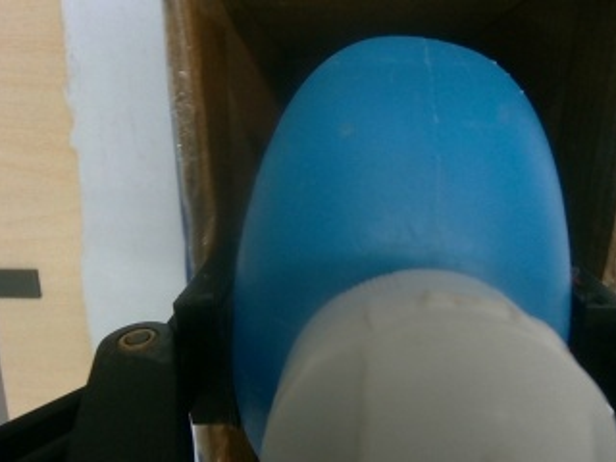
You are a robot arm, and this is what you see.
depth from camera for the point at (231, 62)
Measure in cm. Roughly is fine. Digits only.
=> 12
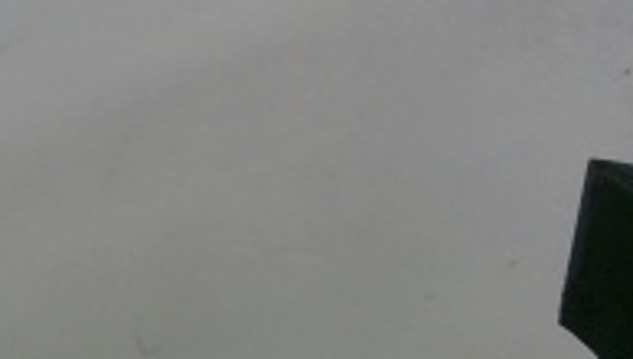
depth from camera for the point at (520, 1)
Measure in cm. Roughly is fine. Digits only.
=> 22
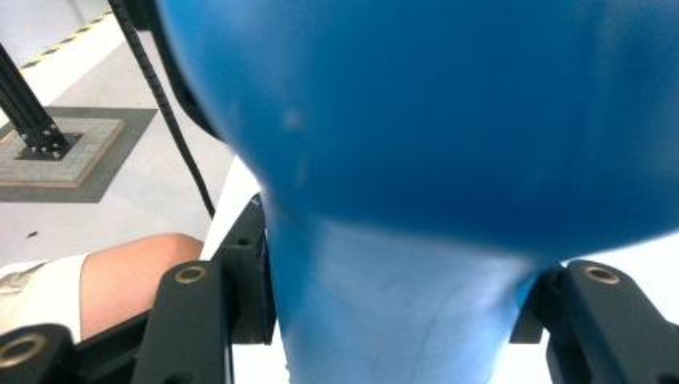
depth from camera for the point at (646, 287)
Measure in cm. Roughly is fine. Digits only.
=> 29
